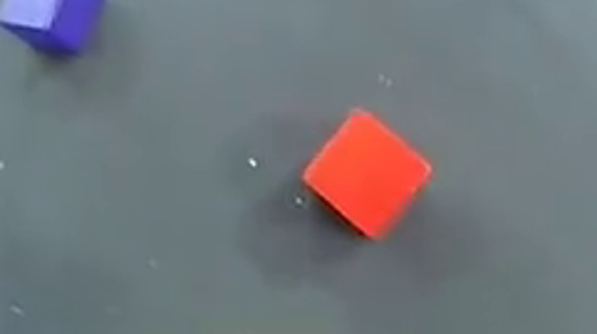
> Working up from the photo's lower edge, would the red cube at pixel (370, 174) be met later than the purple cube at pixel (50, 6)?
no
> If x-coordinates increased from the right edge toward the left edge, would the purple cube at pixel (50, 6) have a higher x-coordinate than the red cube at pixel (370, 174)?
yes
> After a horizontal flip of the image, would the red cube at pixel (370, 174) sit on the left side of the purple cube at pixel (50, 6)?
yes
